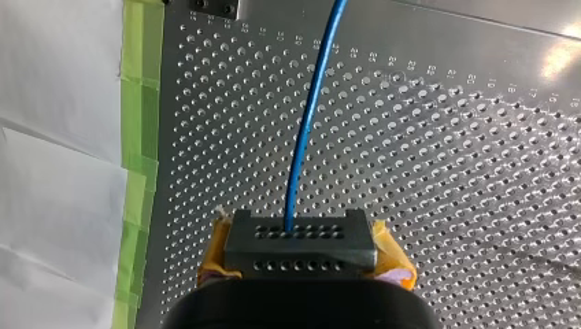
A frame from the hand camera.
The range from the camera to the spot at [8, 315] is 75.2 centimeters.
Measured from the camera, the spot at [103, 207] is 59.0 centimeters away.
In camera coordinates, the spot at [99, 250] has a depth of 62.4 centimeters.
